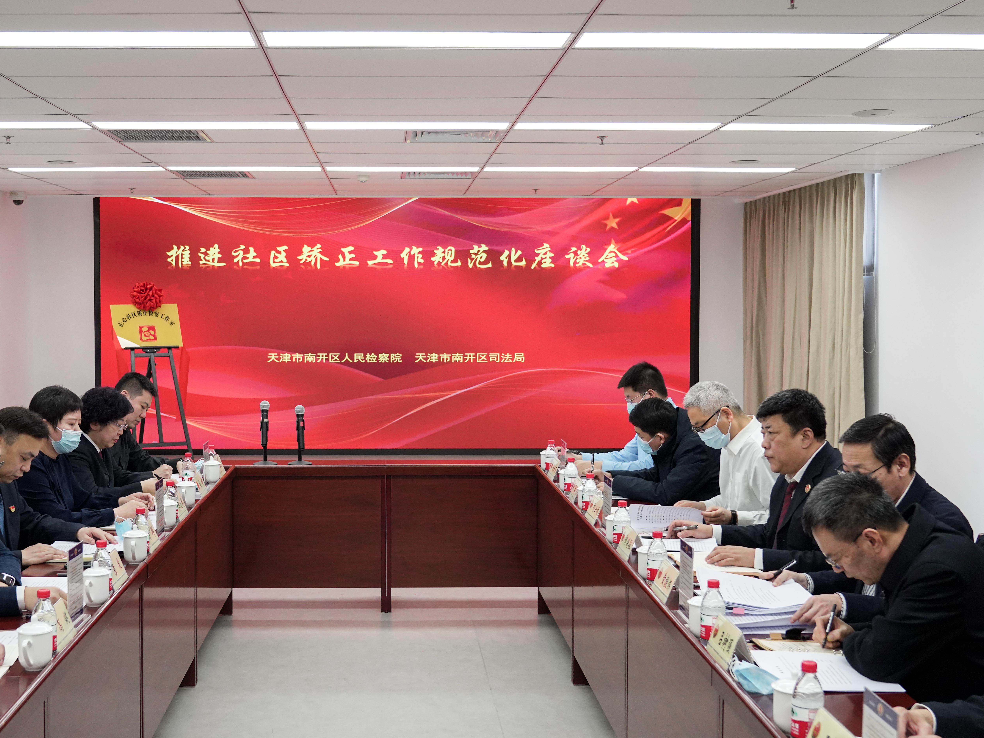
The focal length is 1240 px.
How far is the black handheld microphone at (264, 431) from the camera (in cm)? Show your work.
Edges: (264, 399), (264, 462)
Real size across the view ≈ 33.8 cm
Size in pixels = 462 − 399 = 63 px
Distance from the camera = focal length × real size ÷ size in pixels = 1240 × 33.8 ÷ 63 = 665.3 cm
